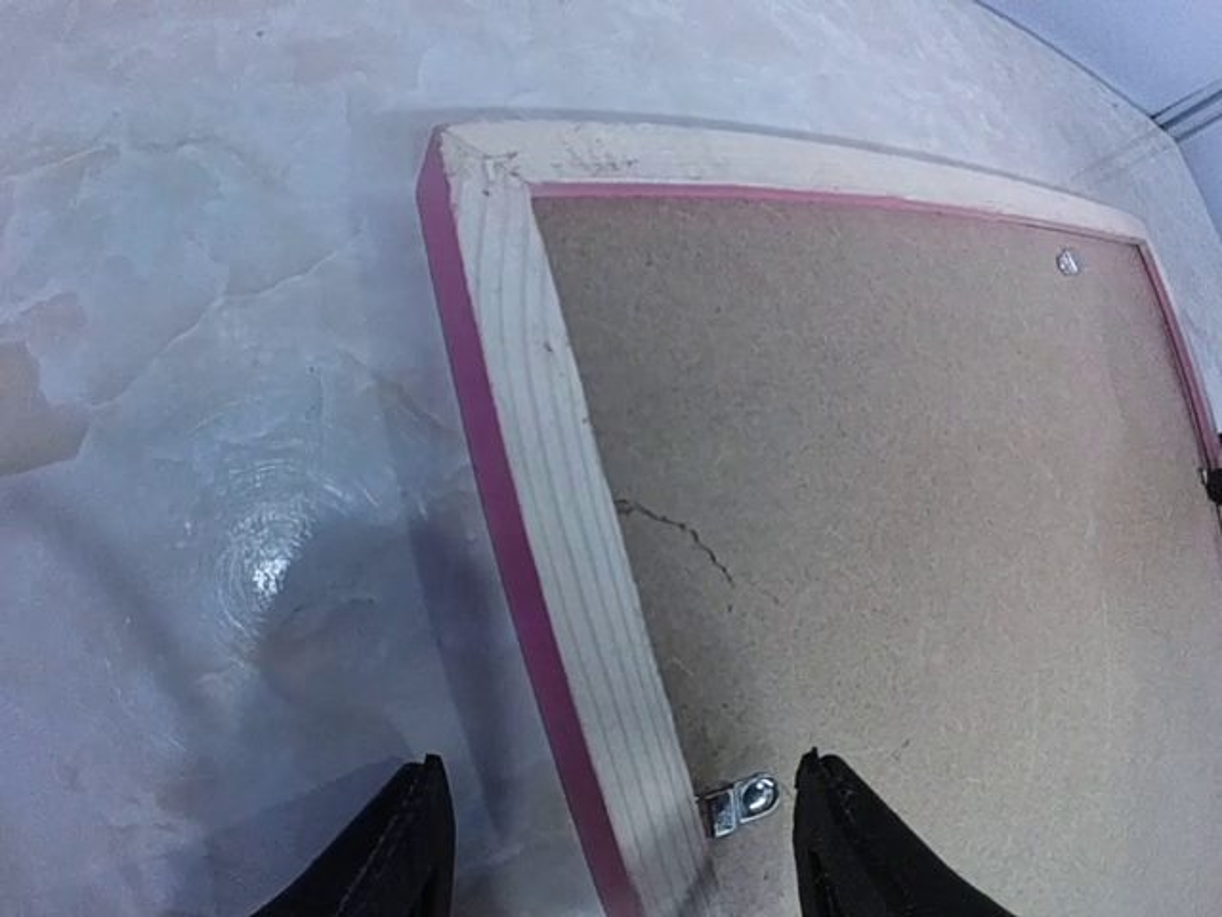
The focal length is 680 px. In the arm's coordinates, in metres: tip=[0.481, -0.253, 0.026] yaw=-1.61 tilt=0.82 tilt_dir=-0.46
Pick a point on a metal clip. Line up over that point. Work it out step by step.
Metal clip: at (743, 803)
Going straight down, the gripper lands at: (620, 793)
Offset right in the picture ≈ 0.024 m
Offset up in the picture ≈ -0.006 m
Picture right, in the arm's axes = (cos(yaw), sin(yaw)) = (cos(-1.61), sin(-1.61)) = (-0.039, -0.999)
Picture up, in the arm's axes = (-sin(yaw), cos(yaw)) = (0.999, -0.039)
Move = offset right * picture right + offset up * picture up = 0.024 * (-0.039, -0.999) + (-0.006) * (0.999, -0.039) = (-0.007, -0.024) m
Target = tip + move = (0.481, -0.253) + (-0.007, -0.024) = (0.474, -0.277) m
Length of the move = sqrt((-0.007)^2 + (-0.024)^2) = 0.025 m
Lined up before moving (within 0.02 m)? 0.025 >= 0.02, so no
